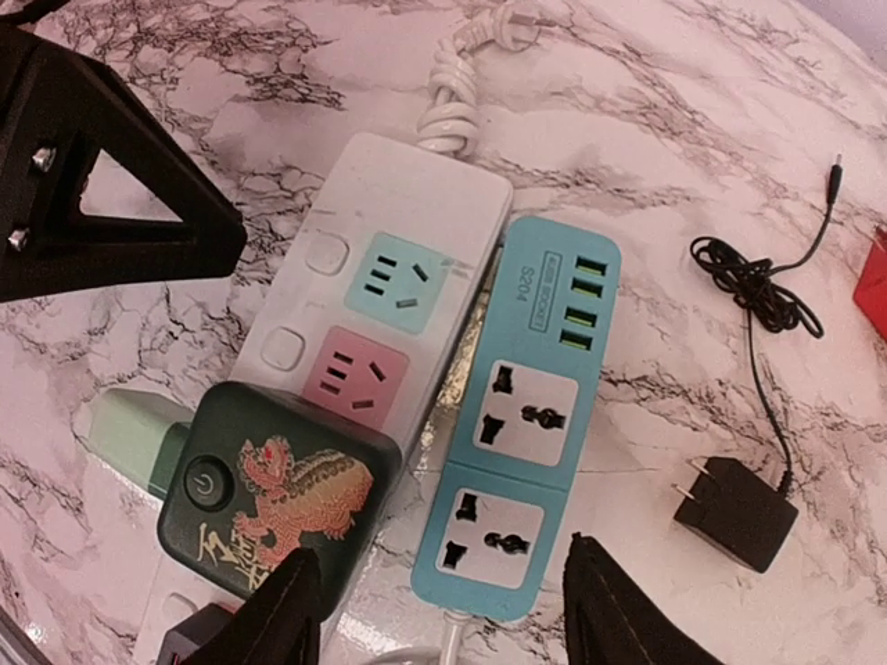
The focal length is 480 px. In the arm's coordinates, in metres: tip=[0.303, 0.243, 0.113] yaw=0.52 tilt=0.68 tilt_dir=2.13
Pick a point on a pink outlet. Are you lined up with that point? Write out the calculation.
Pink outlet: at (355, 380)
Spot straight below the gripper: (442, 516)
Error right in the picture: about -0.032 m
Error up in the picture: about 0.052 m
Picture right, in the arm's axes = (cos(yaw), sin(yaw)) = (cos(0.52), sin(0.52)) = (0.868, 0.497)
Picture up, in the arm's axes = (-sin(yaw), cos(yaw)) = (-0.497, 0.868)
Move = error right * picture right + error up * picture up = -0.032 * (0.868, 0.497) + 0.052 * (-0.497, 0.868) = (-0.054, 0.029) m
New position = tip + move = (0.303, 0.243) + (-0.054, 0.029) = (0.249, 0.272) m
Distance to move = sqrt((-0.054)^2 + 0.029^2) = 0.061 m
Lined up (within 0.02 m)? 0.061 >= 0.02, so no
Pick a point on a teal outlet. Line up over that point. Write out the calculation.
Teal outlet: at (398, 280)
Spot straight below the gripper: (442, 516)
Error right in the picture: about -0.016 m
Error up in the picture: about 0.090 m
Picture right, in the arm's axes = (cos(yaw), sin(yaw)) = (cos(0.52), sin(0.52)) = (0.868, 0.497)
Picture up, in the arm's axes = (-sin(yaw), cos(yaw)) = (-0.497, 0.868)
Move = error right * picture right + error up * picture up = -0.016 * (0.868, 0.497) + 0.090 * (-0.497, 0.868) = (-0.059, 0.070) m
New position = tip + move = (0.303, 0.243) + (-0.059, 0.070) = (0.244, 0.313) m
Distance to move = sqrt((-0.059)^2 + 0.070^2) = 0.092 m
Lined up before the move (within 0.02 m)? 0.092 >= 0.02, so no
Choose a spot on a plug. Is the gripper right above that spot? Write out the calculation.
Plug: at (731, 509)
Spot straight below the gripper: (442, 516)
Error right in the picture: about 0.123 m
Error up in the picture: about -0.008 m
Picture right, in the arm's axes = (cos(yaw), sin(yaw)) = (cos(0.52), sin(0.52)) = (0.868, 0.497)
Picture up, in the arm's axes = (-sin(yaw), cos(yaw)) = (-0.497, 0.868)
Move = error right * picture right + error up * picture up = 0.123 * (0.868, 0.497) + (-0.008) * (-0.497, 0.868) = (0.111, 0.054) m
New position = tip + move = (0.303, 0.243) + (0.111, 0.054) = (0.414, 0.297) m
Distance to move = sqrt(0.111^2 + 0.054^2) = 0.123 m
Lined up (within 0.02 m)? 0.123 >= 0.02, so no
